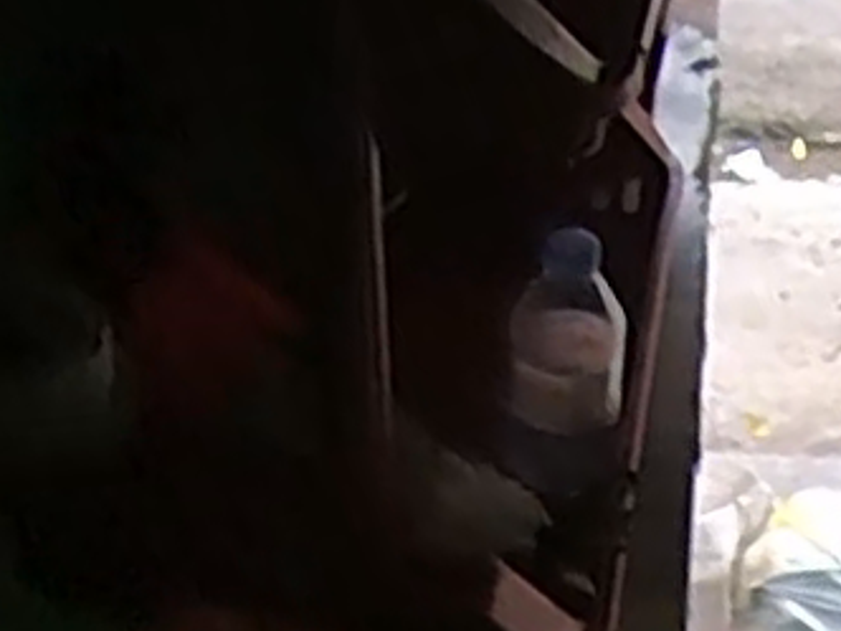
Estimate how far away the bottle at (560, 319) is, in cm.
77.3
